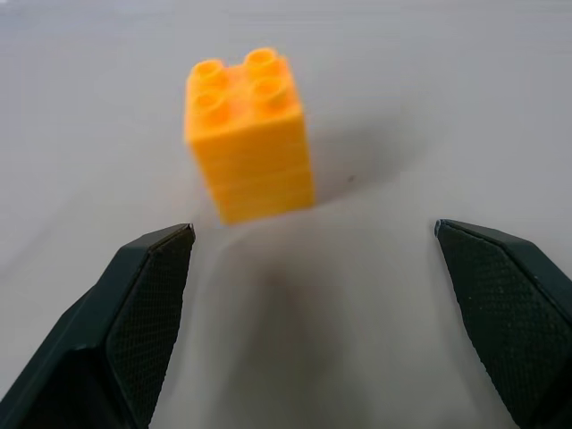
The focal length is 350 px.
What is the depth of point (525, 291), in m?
0.06
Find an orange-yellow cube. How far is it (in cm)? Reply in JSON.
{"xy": [245, 130], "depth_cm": 9.1}
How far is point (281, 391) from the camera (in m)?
0.09
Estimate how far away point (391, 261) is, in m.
0.10
